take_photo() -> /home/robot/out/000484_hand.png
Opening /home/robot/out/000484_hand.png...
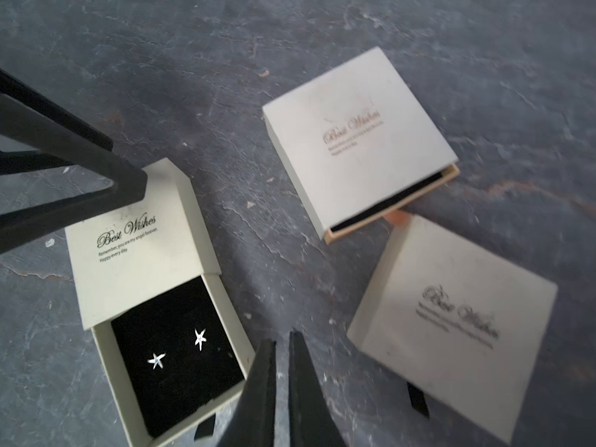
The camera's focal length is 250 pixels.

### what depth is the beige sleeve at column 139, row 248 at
Around 15.2 centimetres

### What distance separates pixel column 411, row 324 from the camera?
Around 14.2 centimetres

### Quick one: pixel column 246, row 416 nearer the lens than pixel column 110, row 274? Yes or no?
Yes

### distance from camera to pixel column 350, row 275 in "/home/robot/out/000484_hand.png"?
Around 18.3 centimetres

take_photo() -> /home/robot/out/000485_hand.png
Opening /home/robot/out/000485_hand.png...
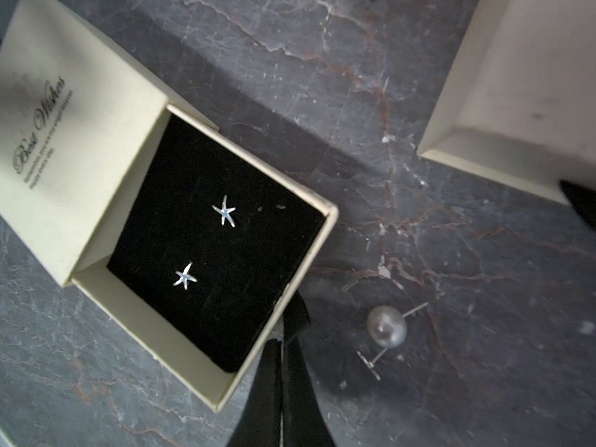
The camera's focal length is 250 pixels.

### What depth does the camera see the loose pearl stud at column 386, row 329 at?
Around 9.3 centimetres

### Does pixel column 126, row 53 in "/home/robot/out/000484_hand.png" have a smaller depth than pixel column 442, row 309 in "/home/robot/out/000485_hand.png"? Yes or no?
No

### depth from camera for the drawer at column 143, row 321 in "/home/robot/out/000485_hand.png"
Around 10.8 centimetres

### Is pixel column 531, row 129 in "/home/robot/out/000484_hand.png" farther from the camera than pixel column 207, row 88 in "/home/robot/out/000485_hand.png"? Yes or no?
Yes

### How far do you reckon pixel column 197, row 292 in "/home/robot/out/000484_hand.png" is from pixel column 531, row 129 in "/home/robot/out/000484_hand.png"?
Around 27.2 centimetres

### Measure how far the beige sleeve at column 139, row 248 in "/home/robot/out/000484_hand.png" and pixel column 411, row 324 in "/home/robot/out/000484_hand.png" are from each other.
Around 16.5 centimetres

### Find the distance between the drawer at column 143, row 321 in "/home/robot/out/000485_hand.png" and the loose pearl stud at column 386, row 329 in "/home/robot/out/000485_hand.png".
Around 10.2 centimetres

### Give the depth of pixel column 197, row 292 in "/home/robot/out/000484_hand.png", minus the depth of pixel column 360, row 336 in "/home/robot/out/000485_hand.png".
6.3 centimetres

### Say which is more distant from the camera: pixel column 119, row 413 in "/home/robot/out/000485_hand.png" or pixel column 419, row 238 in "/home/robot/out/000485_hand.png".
Pixel column 119, row 413 in "/home/robot/out/000485_hand.png"

